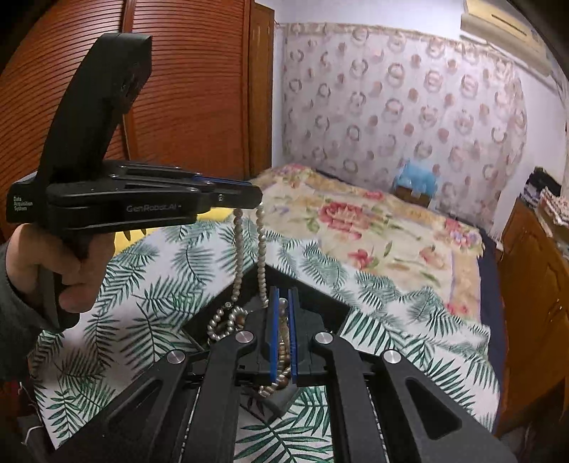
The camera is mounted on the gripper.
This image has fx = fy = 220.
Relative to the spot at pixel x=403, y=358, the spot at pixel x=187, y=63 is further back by 62.5 cm.
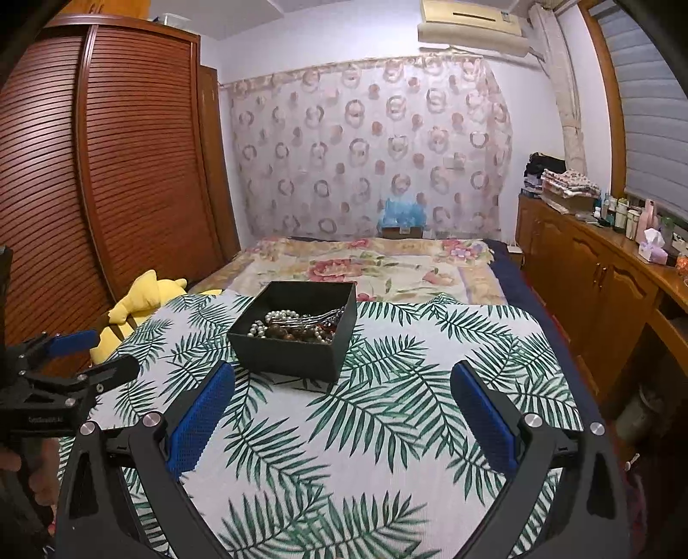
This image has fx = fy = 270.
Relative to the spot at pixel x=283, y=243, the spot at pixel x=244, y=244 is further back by 95.4 cm.
